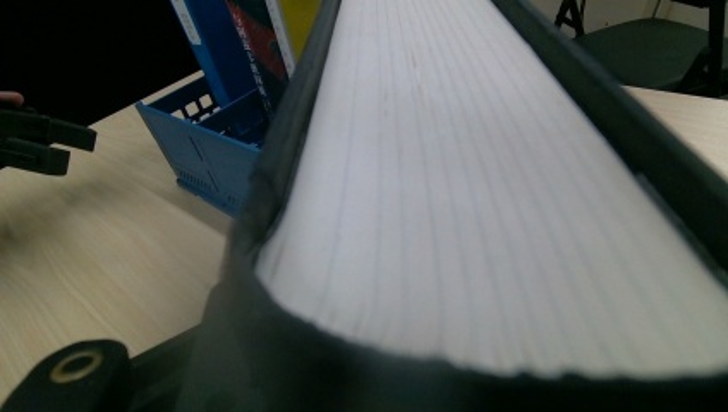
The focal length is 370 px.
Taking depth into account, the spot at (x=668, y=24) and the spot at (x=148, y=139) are 135.8 cm apart.
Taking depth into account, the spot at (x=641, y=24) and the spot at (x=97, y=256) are 141.6 cm apart.
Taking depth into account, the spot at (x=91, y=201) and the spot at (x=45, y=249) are 6.7 cm apart.
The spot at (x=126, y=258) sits 33.0 cm from the camera.
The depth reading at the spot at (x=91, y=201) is 40.0 cm.
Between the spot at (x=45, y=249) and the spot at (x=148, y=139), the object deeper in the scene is the spot at (x=148, y=139).
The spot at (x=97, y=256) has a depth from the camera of 33.7 cm.
